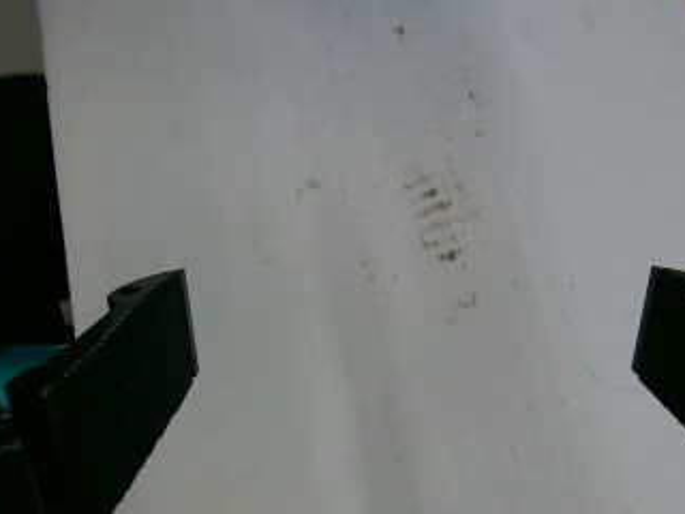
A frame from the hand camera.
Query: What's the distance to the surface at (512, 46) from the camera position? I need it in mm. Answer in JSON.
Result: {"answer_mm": 349}
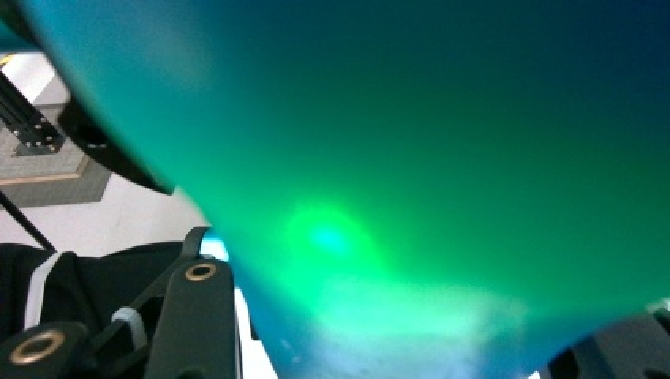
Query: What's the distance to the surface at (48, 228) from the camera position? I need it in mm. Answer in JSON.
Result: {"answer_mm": 1079}
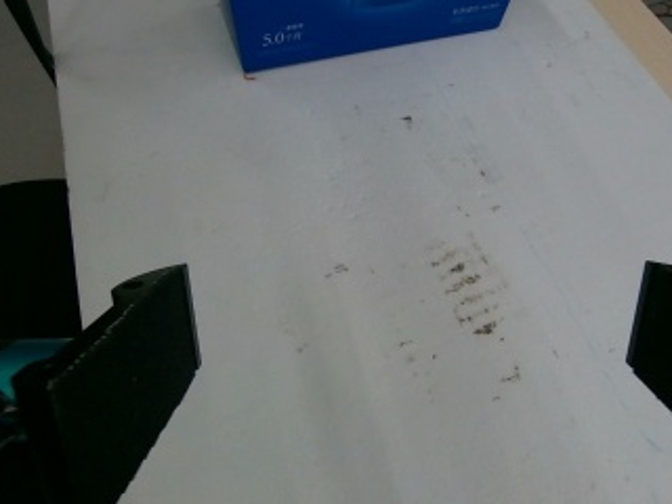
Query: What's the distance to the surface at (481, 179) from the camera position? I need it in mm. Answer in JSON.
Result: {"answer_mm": 342}
